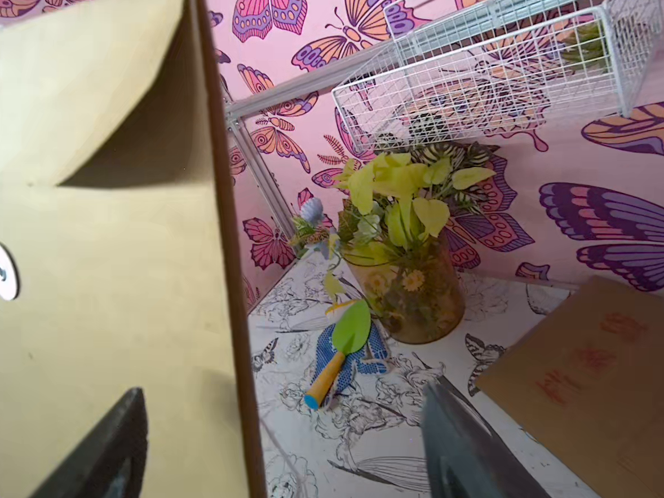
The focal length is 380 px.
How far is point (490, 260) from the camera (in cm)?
66.2
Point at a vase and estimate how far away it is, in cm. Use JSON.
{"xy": [410, 287], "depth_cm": 56.0}
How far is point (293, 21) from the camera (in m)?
0.686
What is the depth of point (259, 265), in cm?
103.5
